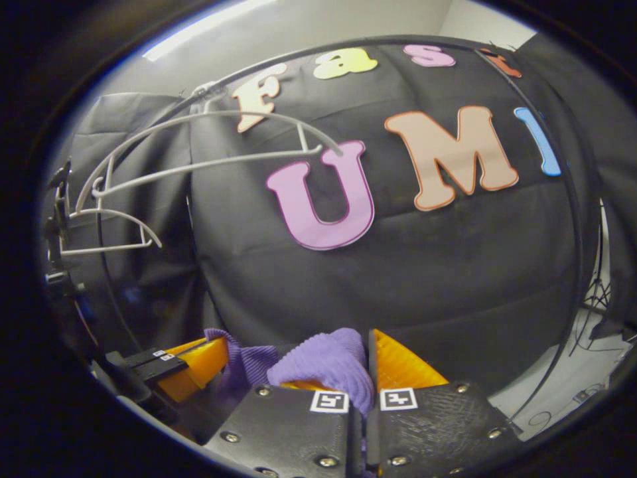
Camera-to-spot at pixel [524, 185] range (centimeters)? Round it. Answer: Measured from the camera, the spot at pixel [524, 185] is 37 centimetres away.
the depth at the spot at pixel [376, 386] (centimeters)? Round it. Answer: The spot at pixel [376, 386] appears at a camera distance of 7 centimetres.
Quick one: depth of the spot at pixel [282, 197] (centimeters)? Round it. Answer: The camera is separated from the spot at pixel [282, 197] by 64 centimetres.
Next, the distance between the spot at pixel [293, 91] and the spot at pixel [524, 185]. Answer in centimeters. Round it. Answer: A straight line from the spot at pixel [293, 91] to the spot at pixel [524, 185] would be 84 centimetres long.
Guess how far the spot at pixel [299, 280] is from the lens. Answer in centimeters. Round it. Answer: From the viewpoint of this photo, the spot at pixel [299, 280] is 61 centimetres away.
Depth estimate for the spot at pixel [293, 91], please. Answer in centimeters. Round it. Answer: The distance between the camera and the spot at pixel [293, 91] comes out to 59 centimetres.
